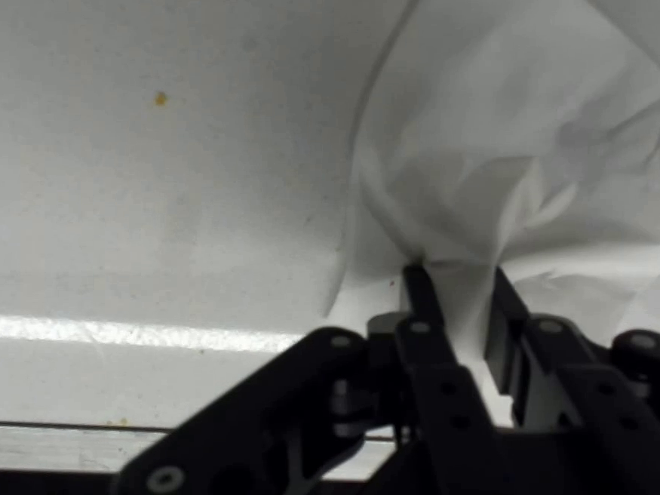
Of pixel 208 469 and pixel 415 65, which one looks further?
pixel 415 65

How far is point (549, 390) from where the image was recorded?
0.11 meters

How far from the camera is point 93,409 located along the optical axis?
18.3 cm

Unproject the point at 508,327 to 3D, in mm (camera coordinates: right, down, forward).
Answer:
(44, 20, 135)

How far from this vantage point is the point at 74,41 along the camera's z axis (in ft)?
0.48

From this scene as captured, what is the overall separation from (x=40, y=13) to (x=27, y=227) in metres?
0.06

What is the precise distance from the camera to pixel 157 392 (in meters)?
0.18

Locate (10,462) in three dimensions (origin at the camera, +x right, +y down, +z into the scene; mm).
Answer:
(-105, 71, 186)

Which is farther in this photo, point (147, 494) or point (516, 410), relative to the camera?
point (516, 410)

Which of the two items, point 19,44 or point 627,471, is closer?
point 627,471

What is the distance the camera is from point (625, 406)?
9.2cm

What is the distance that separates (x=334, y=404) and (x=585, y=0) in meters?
0.12

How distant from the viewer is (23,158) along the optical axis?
155 millimetres

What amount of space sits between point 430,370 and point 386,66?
8.6cm

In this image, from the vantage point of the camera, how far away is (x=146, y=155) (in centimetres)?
15.6

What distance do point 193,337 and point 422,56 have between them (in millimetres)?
108

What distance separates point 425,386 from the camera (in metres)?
0.10
